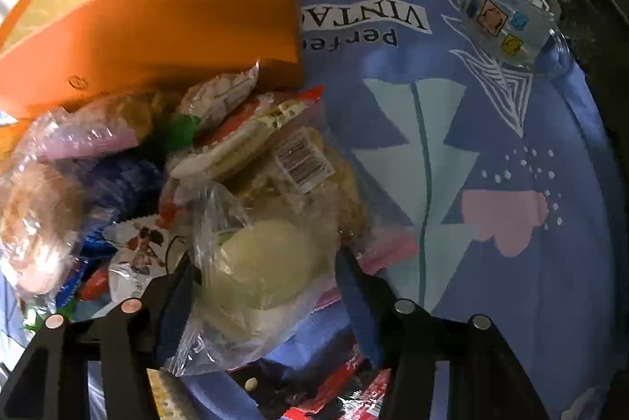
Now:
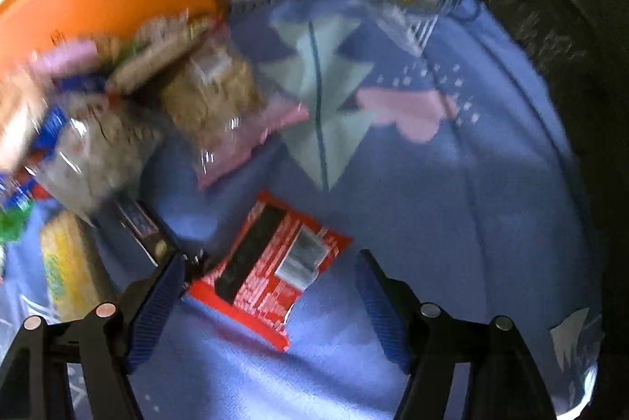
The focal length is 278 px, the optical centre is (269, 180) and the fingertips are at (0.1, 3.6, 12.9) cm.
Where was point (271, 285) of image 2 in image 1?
[362, 419]
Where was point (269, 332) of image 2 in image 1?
out of view
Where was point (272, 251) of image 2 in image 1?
[368, 396]
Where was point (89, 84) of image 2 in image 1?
[130, 172]
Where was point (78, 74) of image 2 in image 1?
[113, 154]
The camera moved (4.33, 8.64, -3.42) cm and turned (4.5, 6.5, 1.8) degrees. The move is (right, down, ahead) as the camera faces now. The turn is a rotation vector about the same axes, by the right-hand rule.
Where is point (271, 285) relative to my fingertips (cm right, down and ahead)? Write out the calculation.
Same point in image 1: (362, 419)
Lens distortion: too large to triangulate
Depth by eye ≈ 13.4 cm
Right of the camera ≈ 0.1 cm
Down from the camera ≈ 5.3 cm
From the fingertips = (right, down, depth) - fingertips = (0.1, 5.3, 13.4) - (0.1, 3.6, 12.9) = (0.0, 1.7, 0.5) cm
Is that point where the fingertips would close? maybe
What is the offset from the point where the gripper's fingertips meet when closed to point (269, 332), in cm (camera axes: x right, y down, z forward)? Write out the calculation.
Same point in image 1: out of view, so can't triangulate
Depth by eye ≈ 13.5 cm
Right of the camera ≈ 0.0 cm
Down from the camera ≈ 8.2 cm
From the fingertips = (right, down, depth) - fingertips = (0.0, 8.2, 13.5) - (0.1, 3.6, 12.9) = (-0.1, 4.6, 0.6) cm
Is that point where the fingertips would close? no
